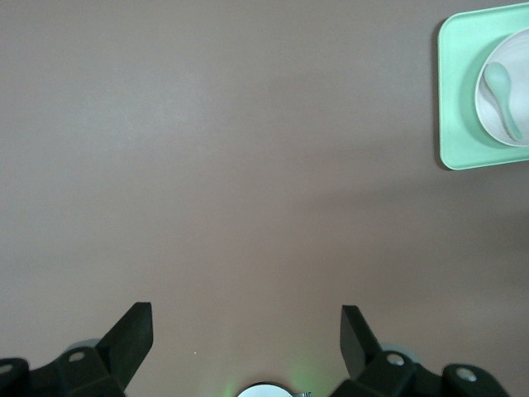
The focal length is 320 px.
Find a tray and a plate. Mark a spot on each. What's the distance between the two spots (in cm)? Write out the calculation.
Tray: pixel (471, 35), depth ≈ 54.2 cm
Plate: pixel (511, 53), depth ≈ 54.0 cm
Offset across the image ≈ 7.3 cm
Depth offset = 54.2 - 54.0 = 0.2 cm
Straight-line distance = sqrt(offset across the image^2 + depth offset^2) = sqrt(7.3^2 + 0.2^2) = 7.3 cm
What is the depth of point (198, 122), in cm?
57.5
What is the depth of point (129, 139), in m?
0.580
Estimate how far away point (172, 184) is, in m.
0.600
